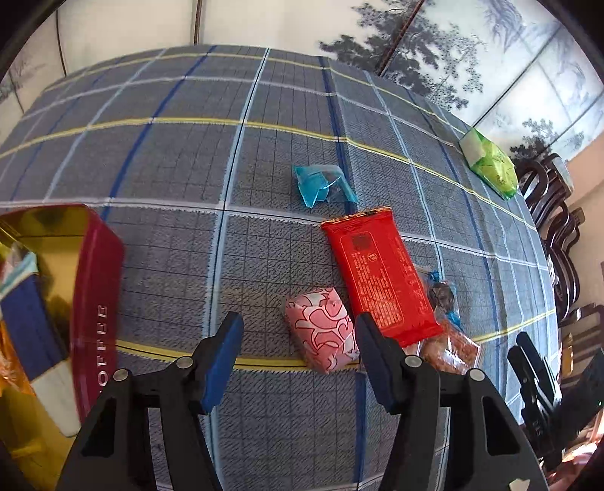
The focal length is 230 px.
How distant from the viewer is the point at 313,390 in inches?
5.44

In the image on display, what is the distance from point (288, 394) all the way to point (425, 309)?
0.109 metres

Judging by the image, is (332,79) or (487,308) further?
(332,79)

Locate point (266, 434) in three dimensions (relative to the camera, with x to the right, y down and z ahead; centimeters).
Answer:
(-2.2, 11.7, 11.9)

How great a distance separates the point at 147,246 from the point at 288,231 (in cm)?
10.7

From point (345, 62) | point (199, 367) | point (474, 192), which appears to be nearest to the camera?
point (199, 367)

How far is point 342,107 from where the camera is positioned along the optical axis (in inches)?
10.32

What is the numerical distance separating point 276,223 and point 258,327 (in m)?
0.079

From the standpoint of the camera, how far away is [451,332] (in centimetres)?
15.6

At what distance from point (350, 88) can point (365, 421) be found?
1.422 feet

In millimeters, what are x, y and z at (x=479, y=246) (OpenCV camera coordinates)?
(239, -14, 243)

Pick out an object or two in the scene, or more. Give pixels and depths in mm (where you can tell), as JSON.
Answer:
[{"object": "small blue wrapper", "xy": [321, 183], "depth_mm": 171}, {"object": "red packet", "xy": [378, 272], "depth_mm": 156}, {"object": "red toffee tin", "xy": [98, 287]}, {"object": "blue-and-white pack", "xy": [26, 321]}, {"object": "pink wrapped snack", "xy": [321, 332], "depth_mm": 130}]

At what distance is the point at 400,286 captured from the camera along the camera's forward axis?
0.494 feet

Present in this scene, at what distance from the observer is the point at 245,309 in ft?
0.484

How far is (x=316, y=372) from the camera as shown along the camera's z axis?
14.3 cm

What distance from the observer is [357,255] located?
6.45 inches

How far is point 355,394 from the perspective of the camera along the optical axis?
143 millimetres

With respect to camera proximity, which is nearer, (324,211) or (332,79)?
(324,211)
